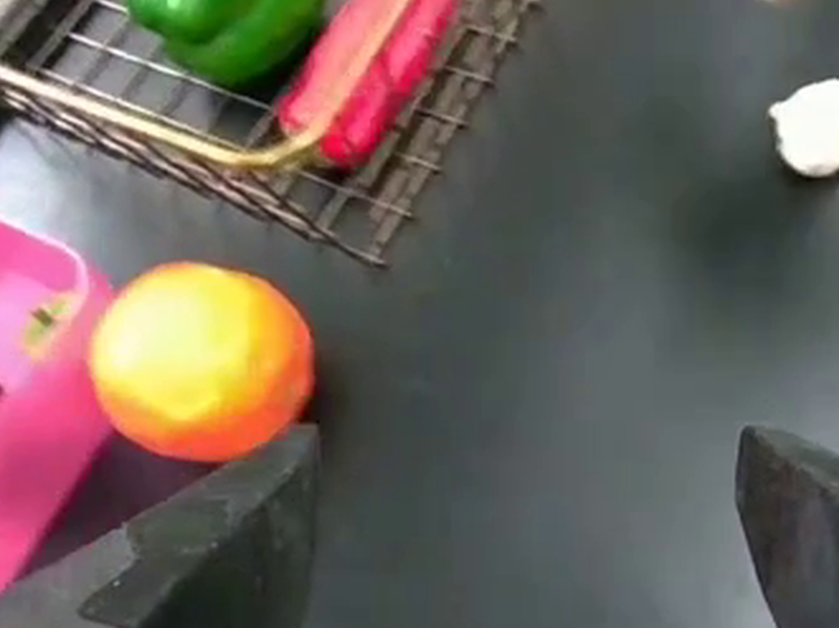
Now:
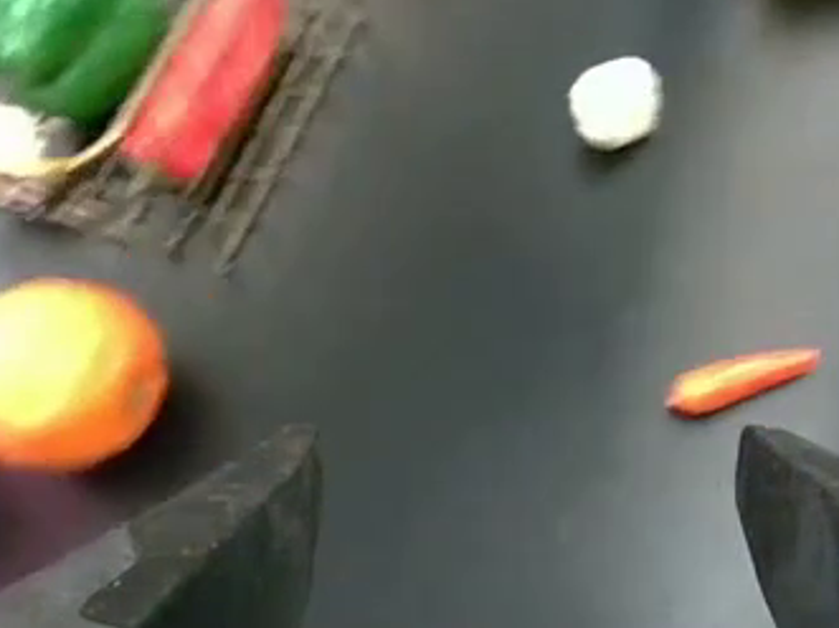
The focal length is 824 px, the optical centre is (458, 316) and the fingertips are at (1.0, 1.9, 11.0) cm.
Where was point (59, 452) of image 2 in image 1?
[204, 445]
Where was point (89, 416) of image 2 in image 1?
[235, 414]
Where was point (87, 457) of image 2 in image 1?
[230, 452]
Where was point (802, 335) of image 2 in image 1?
out of view
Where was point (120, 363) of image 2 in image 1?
[273, 362]
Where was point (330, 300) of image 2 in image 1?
[489, 307]
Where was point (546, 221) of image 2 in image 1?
[730, 247]
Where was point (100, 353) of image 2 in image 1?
[254, 350]
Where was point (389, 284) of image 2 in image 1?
[553, 297]
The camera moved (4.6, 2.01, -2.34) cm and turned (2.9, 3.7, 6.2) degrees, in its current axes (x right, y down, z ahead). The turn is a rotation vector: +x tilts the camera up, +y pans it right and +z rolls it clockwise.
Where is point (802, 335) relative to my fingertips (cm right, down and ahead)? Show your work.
Same point in image 1: out of view, so can't triangulate
Depth ≈ 31.5 cm
Right of the camera = (x - centre x) · depth / focal length = (802 - 458) · 31.5 / 824 = 13.2 cm
Down from the camera = (y - centre y) · depth / focal length = (335 - 316) · 31.5 / 824 = 0.7 cm
Offset = (right, down, depth) - fingertips = (13.2, 0.7, 31.5) - (1.0, 1.9, 11.0) = (12.2, -1.2, 20.5) cm
Would closing now pinch that exact spot? no
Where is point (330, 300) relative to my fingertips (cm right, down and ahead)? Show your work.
Same point in image 1: (489, 307)
Lens distortion: small
With the camera's turn undone = (489, 307) rotated by (-2.9, -3.7, -6.2) degrees = (437, 348)
Parallax in x = 437 - 330 = 107 px
Pixels from centre = 437 - 458 = -21 px
Depth = (focal length · move right - pixels from centre · move ahead) / parallax = (824 · 4.6 - (-21) · (-2.34)) / 107 = (3790.4 - 49.14) / 107 = 3741.26 / 107 = 35.0 cm
Right of the camera = (x - centre x) · depth / focal length = (330 - 458) · 35.0 / 824 = -5.4 cm
Down from the camera = (y - centre y) · depth / focal length = (300 - 316) · 35.0 / 824 = -0.7 cm
Offset = (right, down, depth) - fingertips = (-5.4, -0.7, 35.0) - (1.0, 1.9, 11.0) = (-6.4, -2.6, 24.0) cm
Would closing now pinch that exact spot? no
